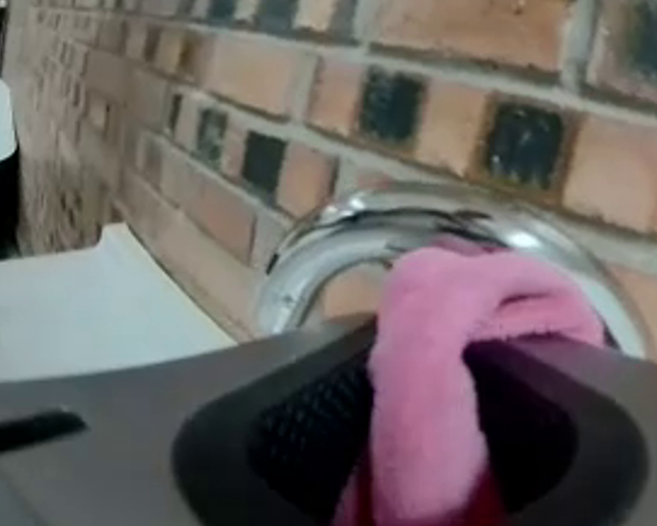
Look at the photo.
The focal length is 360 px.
Tell me if the surface at column 570, row 18 is beyond 30 centimeters from the camera.
(a) No (b) Yes
a
Is the distance from the camera to the surface at column 134, row 15 greater than the distance to the surface at column 313, row 175?
(a) No (b) Yes
b
Tell me the distance from the viewpoint to the surface at column 335, row 209.
(a) 11.2 centimeters (b) 17.8 centimeters
a
Now determine: the surface at column 263, row 359 or the surface at column 343, row 166, which is farther from the camera?
(a) the surface at column 343, row 166 (b) the surface at column 263, row 359
a
Along the viewing direction, how far away is the surface at column 340, row 355?
(a) 9.5 centimeters (b) 18.6 centimeters
a
So how far is the surface at column 134, row 15 from the surface at column 335, row 209?
(a) 76.9 centimeters (b) 48.0 centimeters
b
Distance between the surface at column 313, row 175 and the surface at column 343, row 166 please
(a) 2.6 centimeters (b) 1.2 centimeters (c) 0.6 centimeters
a
